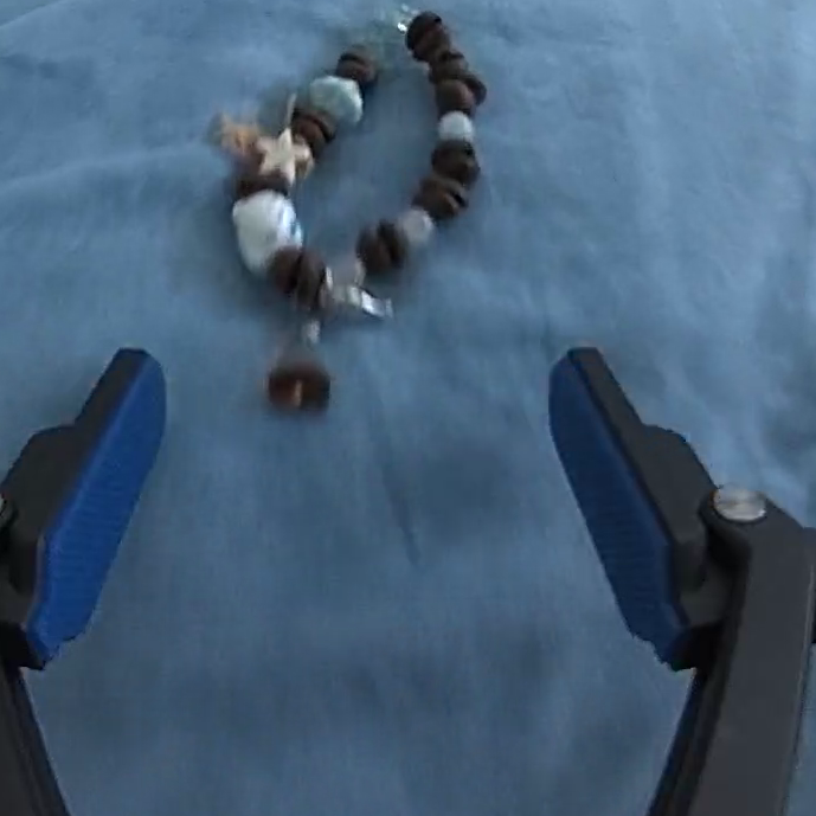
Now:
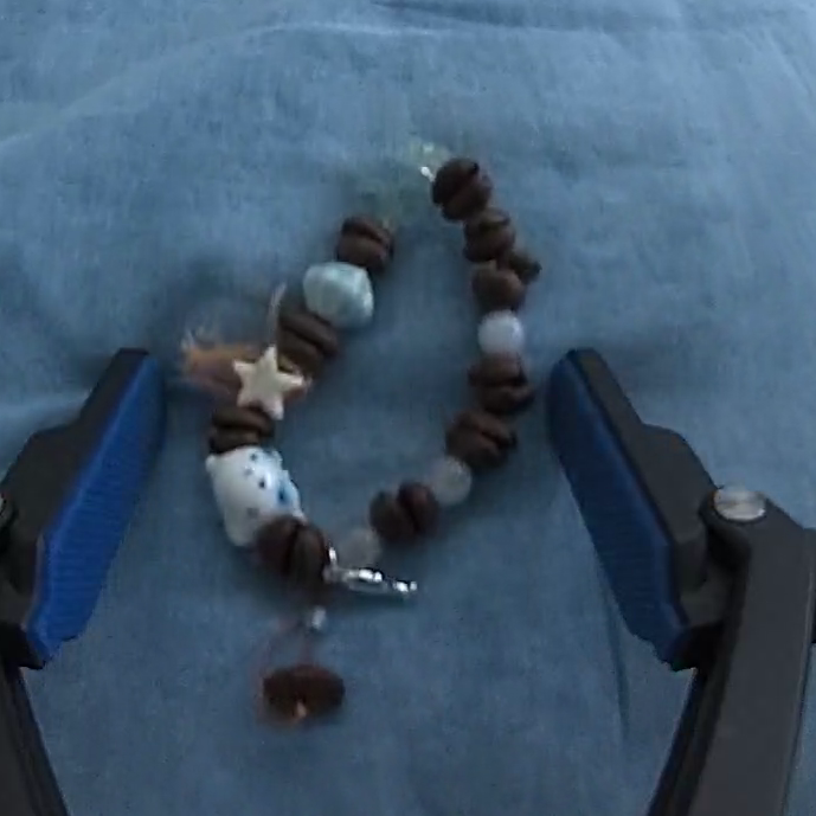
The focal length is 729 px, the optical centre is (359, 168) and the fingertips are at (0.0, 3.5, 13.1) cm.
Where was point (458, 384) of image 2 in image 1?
[424, 161]
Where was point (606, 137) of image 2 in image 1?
[543, 20]
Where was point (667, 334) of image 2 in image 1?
[587, 151]
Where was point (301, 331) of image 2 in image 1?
[308, 117]
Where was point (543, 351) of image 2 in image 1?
[488, 151]
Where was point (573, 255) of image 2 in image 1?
[514, 92]
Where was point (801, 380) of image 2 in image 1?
[704, 202]
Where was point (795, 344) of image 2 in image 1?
[698, 173]
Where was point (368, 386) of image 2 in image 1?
[355, 168]
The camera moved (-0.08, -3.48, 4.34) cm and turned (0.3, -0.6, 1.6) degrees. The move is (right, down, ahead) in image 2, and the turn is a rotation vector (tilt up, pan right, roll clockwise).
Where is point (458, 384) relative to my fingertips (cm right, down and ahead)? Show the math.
In image 1: (424, 161)
Lens distortion: small
Corrected for the turn = (424, 161) rotated by (-0.3, 0.6, -1.6) degrees = (432, 163)
Shift in y = 163 - 384 = -221 px
Pixels from centre = 163 - 168 = -5 px
Depth = (focal length × move down - pixels from centre × move ahead) / shift = (729 × (-3.48) - (-5) × 4.34) / (-221) = (-2536.92 - (-21.7)) / (-221) = -2515.22 / (-221) = 11.4 cm
Right of the camera = (x - centre x) × depth / focal length = (458 - 359) × 11.4 / 729 = 1.5 cm
Down from the camera = (y - centre y) × depth / focal length = (384 - 168) × 11.4 / 729 = 3.4 cm
From the fingertips = (right, down, depth) - fingertips = (1.5, 3.4, 11.4) - (0.0, 3.5, 13.1) = (1.5, -0.1, -1.7) cm
Between the fingers? yes
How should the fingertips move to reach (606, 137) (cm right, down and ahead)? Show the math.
In image 1: (543, 20)
Lens distortion: small
Corrected for the turn = (543, 20) rotated by (-0.3, 0.6, -1.6) degrees = (547, 18)
Shift in y = 18 - 137 = -119 px
Pixels from centre = 18 - 168 = -150 px
Depth = (focal length × move down - pixels from centre × move ahead) / shift = (729 × (-3.48) - (-150) × 4.34) / (-119) = (-2536.92 - (-651)) / (-119) = -1885.92 / (-119) = 15.8 cm
Right of the camera ≈ 5.6 cm
Down from the camera ≈ -0.7 cm
From the fingertips = (right, down, depth) - fingertips = (5.6, -0.7, 15.8) - (0.0, 3.5, 13.1) = (5.6, -4.2, 2.7) cm
Between the fingers? no
